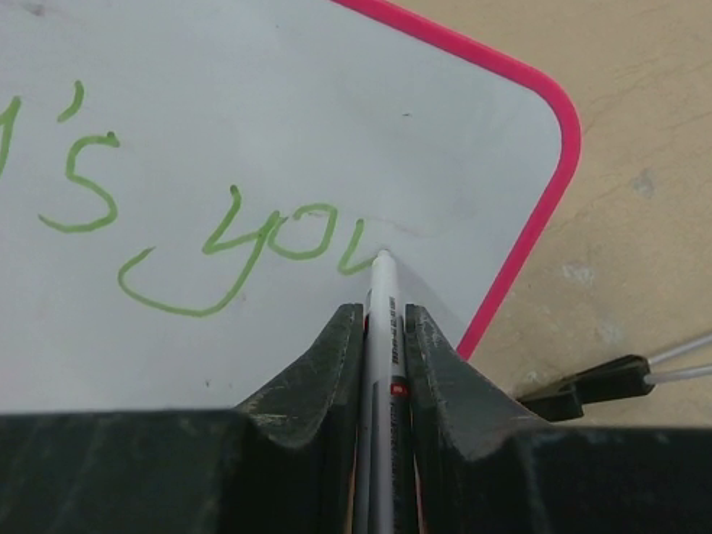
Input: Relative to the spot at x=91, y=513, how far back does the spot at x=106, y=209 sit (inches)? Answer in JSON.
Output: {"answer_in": 6.4}
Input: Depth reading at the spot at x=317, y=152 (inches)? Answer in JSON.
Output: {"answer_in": 7.1}
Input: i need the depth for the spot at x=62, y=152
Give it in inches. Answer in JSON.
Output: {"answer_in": 7.4}
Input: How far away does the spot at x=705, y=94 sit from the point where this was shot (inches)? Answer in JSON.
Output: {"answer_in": 13.1}
